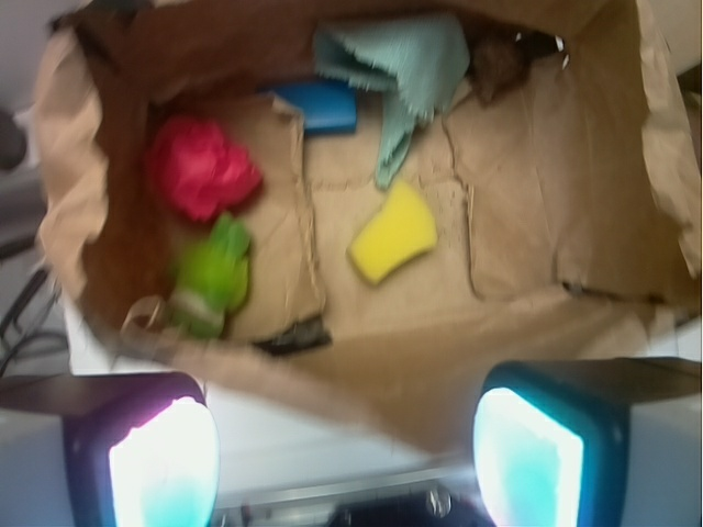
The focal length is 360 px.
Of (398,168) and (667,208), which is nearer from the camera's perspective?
(667,208)

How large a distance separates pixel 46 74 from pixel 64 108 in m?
0.013

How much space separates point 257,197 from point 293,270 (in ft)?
0.176

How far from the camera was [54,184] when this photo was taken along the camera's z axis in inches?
4.93

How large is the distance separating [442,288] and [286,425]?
0.131 m

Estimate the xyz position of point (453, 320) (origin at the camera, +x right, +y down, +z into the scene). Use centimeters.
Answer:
(7.6, 3.3, 22.9)

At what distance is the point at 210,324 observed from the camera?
0.673 feet

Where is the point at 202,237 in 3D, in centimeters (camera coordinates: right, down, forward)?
(-8.2, -1.9, 22.7)

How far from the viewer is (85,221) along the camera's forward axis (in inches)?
4.66

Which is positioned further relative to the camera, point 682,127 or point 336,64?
point 336,64

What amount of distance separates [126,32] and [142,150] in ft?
0.221

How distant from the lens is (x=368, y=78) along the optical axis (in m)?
0.199

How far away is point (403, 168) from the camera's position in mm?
238

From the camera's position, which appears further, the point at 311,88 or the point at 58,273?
the point at 311,88

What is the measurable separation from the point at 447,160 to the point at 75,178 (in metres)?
0.207

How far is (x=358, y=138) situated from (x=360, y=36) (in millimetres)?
65

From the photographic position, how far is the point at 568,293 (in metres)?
0.217

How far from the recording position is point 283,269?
23.1 centimetres

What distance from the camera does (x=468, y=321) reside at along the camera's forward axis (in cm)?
22.7

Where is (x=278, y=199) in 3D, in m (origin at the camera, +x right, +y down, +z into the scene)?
(-0.036, -0.044, 0.235)

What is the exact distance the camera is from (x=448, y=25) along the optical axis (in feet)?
0.652
